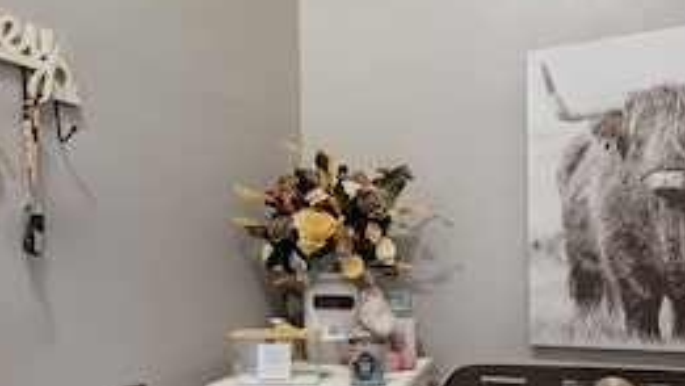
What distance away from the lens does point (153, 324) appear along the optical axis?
4.16 ft

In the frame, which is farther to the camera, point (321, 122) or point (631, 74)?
point (321, 122)

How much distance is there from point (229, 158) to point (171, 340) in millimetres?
493

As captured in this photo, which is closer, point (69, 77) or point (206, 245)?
point (69, 77)

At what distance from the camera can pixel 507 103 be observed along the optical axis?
1.67 meters

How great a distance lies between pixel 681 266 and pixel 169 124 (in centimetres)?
120

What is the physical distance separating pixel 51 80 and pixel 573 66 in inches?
46.4

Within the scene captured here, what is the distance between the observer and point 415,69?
69.7 inches

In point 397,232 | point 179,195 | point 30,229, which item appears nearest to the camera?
point 30,229

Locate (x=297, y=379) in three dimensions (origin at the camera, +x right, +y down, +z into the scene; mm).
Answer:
(-100, 409, 1298)

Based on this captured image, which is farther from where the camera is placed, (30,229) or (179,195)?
(179,195)

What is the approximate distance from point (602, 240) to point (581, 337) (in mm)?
236

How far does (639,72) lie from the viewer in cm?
153

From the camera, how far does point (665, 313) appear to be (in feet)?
4.73

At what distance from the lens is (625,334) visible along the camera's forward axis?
4.80 ft

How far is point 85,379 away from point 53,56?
58 centimetres

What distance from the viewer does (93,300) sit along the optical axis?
1126 millimetres

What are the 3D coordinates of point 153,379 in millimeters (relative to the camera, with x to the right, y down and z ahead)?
(-404, 399, 1251)

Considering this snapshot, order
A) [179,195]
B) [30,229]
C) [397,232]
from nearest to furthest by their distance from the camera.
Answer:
[30,229]
[179,195]
[397,232]

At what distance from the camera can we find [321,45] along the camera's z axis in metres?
1.89

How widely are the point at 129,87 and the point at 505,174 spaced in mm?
944

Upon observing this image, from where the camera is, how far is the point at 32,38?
1.05 meters

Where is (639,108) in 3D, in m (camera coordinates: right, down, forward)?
(0.68, -0.18, 1.52)
